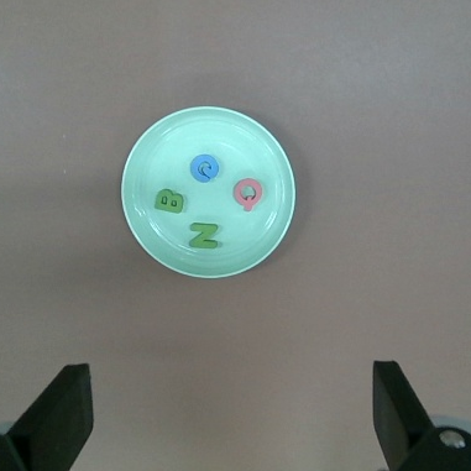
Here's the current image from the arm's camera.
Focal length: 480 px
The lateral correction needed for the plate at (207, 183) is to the left.
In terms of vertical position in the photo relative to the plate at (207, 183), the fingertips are further down.
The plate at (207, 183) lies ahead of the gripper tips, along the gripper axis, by 40.9 centimetres.
